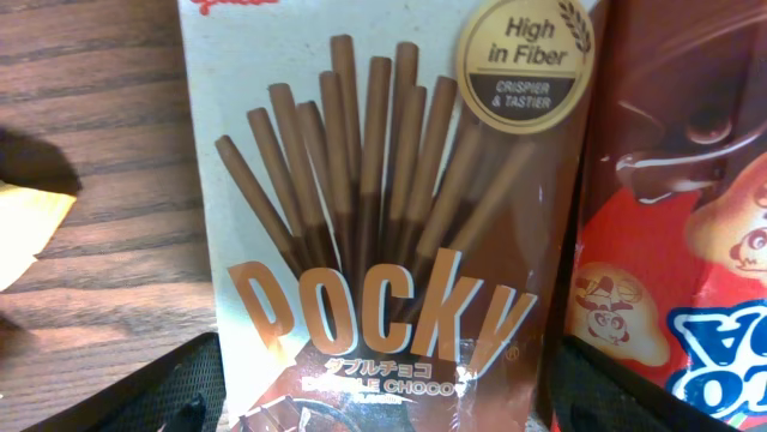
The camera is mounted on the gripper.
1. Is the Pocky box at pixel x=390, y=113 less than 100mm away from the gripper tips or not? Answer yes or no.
yes
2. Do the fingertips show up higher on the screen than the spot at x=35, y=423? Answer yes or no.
yes
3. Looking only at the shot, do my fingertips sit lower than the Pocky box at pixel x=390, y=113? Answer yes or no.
yes
